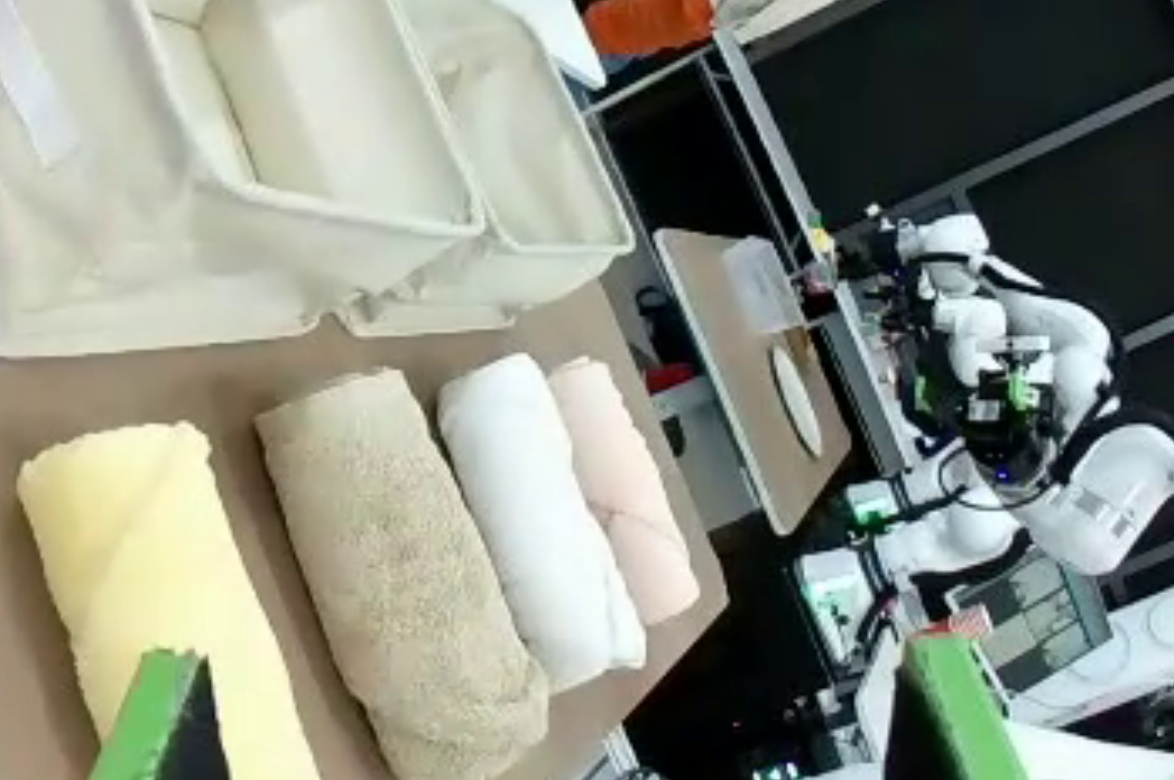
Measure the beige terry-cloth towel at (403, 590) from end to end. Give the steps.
Actual size ≈ 20.2 cm
Edge pixels: (314, 395), (489, 777)
Size in the image = √((489 − 314)² + (777 − 395)²) = 420 px
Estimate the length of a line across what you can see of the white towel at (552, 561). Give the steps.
Actual size ≈ 20.7 cm
Edge pixels: (479, 371), (596, 672)
Size in the image = √((596 − 479)² + (672 − 371)²) = 323 px
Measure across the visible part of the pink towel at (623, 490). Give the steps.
Actual size ≈ 20.9 cm
Edge pixels: (568, 364), (678, 613)
Size in the image = √((678 − 568)² + (613 − 364)²) = 272 px
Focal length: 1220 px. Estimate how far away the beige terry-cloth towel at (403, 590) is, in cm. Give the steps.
Distance = focal length × actual size / size in the image = 1220 × 20.2 / 420 = 58.7 cm
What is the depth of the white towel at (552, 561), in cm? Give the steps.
Distance = focal length × actual size / size in the image = 1220 × 20.7 / 323 = 78.2 cm
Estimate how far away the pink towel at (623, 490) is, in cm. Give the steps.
Distance = focal length × actual size / size in the image = 1220 × 20.9 / 272 = 93.7 cm
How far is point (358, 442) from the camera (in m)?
0.578
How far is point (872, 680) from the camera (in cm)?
218.6
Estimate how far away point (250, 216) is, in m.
0.464
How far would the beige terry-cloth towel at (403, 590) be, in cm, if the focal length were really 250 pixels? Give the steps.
Distance = focal length × actual size / size in the image = 250 × 20.2 / 420 = 12.0 cm
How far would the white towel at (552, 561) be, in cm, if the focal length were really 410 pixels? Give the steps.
Distance = focal length × actual size / size in the image = 410 × 20.7 / 323 = 26.3 cm
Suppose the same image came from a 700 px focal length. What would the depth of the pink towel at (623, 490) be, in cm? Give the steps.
Distance = focal length × actual size / size in the image = 700 × 20.9 / 272 = 53.8 cm
